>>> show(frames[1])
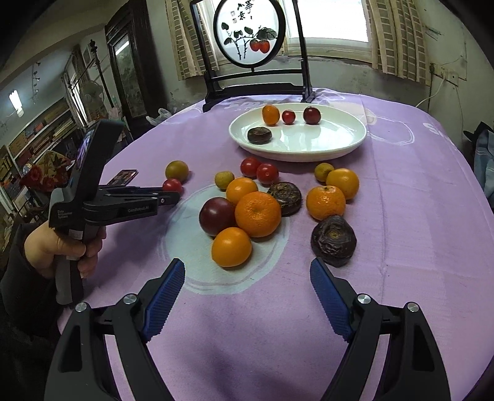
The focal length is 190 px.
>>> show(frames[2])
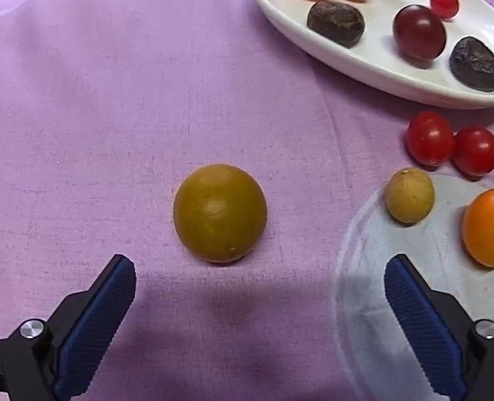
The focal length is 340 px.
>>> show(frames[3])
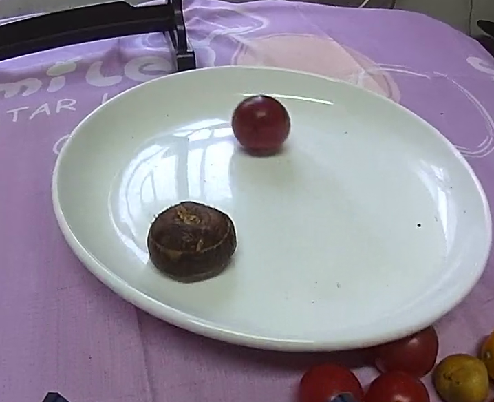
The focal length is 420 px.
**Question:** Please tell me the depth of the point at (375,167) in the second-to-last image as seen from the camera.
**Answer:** 17.1 centimeters

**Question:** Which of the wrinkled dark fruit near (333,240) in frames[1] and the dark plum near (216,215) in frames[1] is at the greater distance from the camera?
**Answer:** The dark plum

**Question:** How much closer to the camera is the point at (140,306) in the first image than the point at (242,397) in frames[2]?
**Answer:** 4.7 centimeters

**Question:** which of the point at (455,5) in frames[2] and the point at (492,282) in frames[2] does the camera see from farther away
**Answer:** The point at (455,5) in frames[2]

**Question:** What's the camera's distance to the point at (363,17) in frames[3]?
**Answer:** 52.7 centimeters

